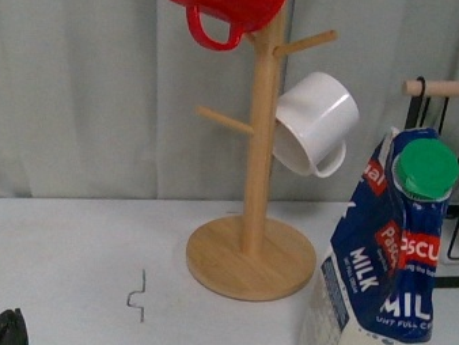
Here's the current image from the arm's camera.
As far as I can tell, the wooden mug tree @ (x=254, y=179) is 18.7 inches from the camera.
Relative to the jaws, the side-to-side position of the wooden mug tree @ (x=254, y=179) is 2.0 inches to the right.
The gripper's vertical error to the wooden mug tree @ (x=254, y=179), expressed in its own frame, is 6.0 inches down.
